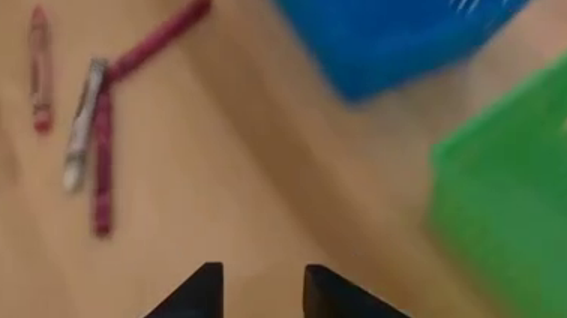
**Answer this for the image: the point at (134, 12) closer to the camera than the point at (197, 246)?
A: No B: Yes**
A

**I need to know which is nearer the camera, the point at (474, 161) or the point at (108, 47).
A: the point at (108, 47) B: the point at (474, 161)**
B

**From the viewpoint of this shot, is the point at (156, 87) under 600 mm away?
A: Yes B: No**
A

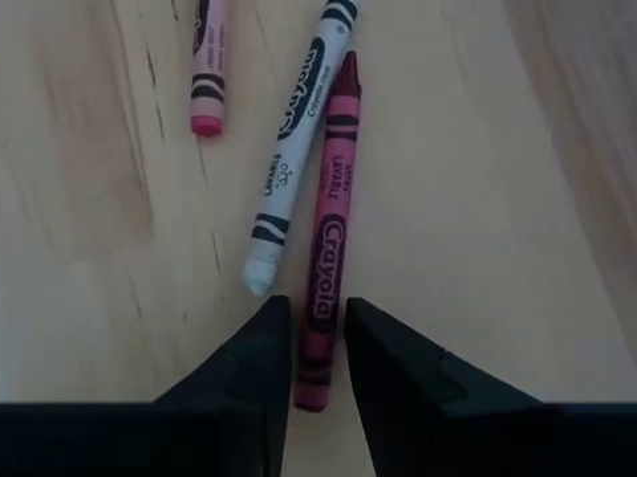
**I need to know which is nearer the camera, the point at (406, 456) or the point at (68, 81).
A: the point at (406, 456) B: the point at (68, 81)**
A

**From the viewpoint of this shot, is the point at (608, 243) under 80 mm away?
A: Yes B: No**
B

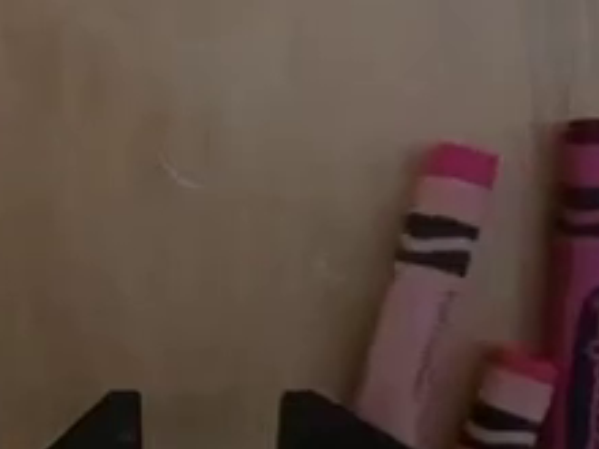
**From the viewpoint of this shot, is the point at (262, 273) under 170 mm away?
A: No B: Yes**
B

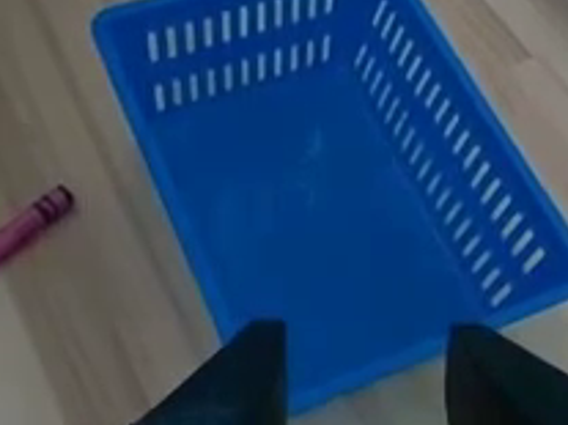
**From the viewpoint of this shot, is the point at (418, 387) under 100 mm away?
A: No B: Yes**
A

